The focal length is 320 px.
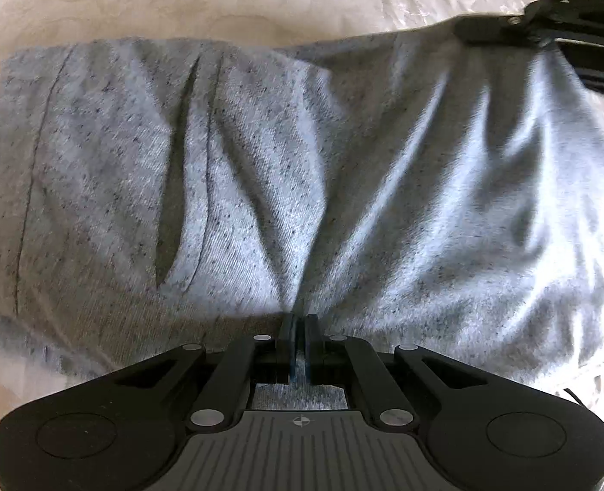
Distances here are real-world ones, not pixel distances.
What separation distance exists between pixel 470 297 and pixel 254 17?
0.221 meters

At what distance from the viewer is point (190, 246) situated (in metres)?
0.129

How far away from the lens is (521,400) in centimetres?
5.5

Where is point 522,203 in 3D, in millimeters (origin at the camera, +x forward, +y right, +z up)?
(147, 125, 24)

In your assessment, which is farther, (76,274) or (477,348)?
(477,348)

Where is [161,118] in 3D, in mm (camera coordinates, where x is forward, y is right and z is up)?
(132, -66, 60)

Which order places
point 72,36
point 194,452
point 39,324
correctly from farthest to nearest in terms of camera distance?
point 72,36, point 39,324, point 194,452

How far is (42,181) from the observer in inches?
4.42

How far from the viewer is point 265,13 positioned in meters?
0.178

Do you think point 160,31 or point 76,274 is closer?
point 76,274

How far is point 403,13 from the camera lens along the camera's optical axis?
21.3 centimetres

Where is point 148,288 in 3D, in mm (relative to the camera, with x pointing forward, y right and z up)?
(127, -67, -19)

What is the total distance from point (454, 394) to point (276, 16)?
0.767ft

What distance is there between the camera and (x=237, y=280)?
132 millimetres

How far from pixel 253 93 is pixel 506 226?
0.149 m

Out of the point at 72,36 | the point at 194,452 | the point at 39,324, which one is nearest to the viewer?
the point at 194,452

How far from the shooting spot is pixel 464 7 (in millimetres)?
246

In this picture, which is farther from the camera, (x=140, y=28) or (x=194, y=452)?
(x=140, y=28)

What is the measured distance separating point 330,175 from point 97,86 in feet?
0.419

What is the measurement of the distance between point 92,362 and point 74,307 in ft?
0.089

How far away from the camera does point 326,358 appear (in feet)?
0.315

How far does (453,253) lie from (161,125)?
155mm

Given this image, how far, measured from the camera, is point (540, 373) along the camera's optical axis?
15.6 centimetres
